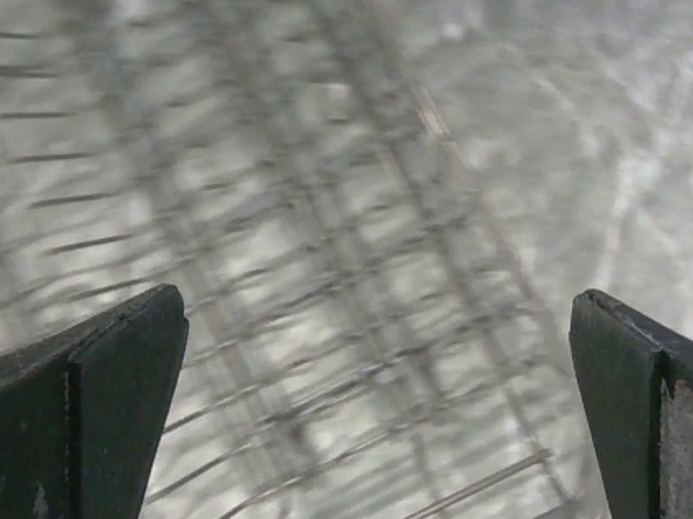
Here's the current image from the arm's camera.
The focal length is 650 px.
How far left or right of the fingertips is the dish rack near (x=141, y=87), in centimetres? 16.0 centimetres to the left
